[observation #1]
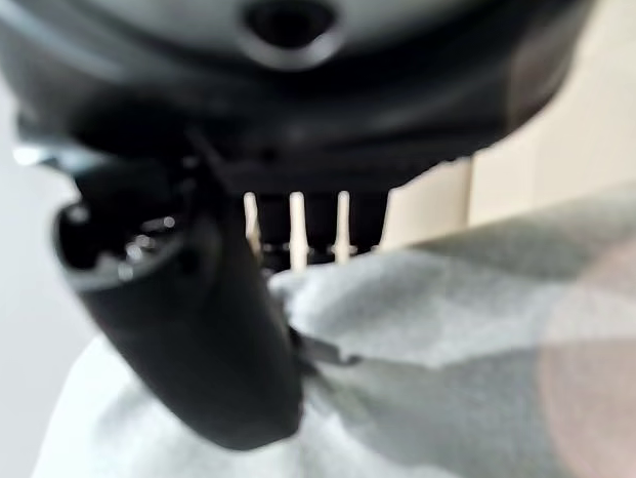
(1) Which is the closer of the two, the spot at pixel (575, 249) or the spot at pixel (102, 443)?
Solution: The spot at pixel (575, 249).
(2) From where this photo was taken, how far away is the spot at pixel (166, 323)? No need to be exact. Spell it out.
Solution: Six centimetres.
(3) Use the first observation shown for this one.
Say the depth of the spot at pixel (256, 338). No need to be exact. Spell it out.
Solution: Eight centimetres.
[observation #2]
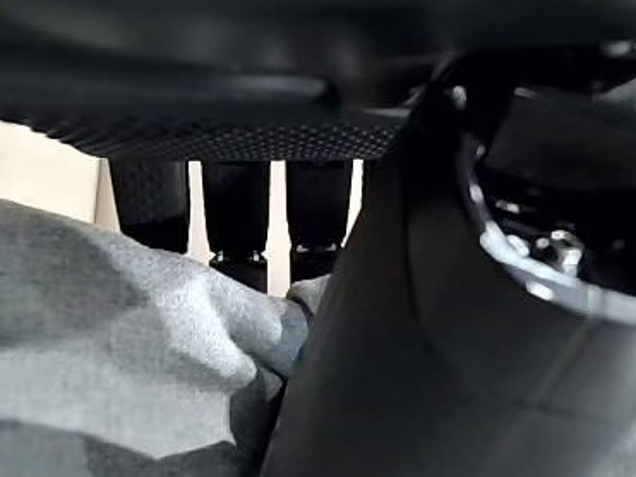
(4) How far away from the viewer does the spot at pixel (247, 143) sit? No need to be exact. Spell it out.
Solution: Nine centimetres.
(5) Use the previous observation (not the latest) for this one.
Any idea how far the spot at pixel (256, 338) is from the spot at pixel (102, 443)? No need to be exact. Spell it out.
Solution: Twelve centimetres.
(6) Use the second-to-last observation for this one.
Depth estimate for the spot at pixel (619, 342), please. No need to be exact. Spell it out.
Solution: Eleven centimetres.
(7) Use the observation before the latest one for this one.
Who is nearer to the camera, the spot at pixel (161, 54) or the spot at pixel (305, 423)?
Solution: The spot at pixel (161, 54).
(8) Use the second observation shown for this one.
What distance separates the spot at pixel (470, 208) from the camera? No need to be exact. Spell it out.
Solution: Seven centimetres.
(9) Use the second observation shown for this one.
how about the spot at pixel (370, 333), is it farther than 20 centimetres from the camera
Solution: Nope.
